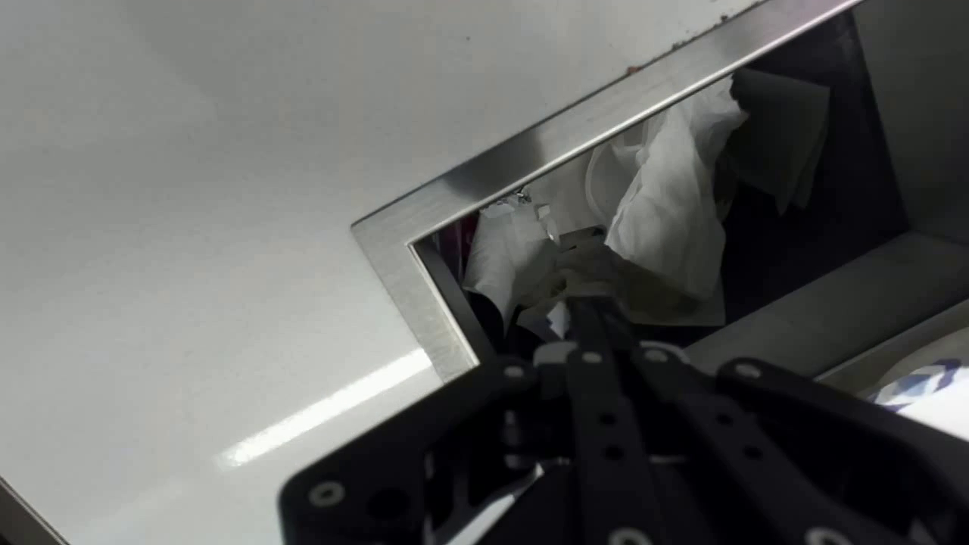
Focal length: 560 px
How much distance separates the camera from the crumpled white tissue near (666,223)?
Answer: It's roughly 0.41m from the lens.
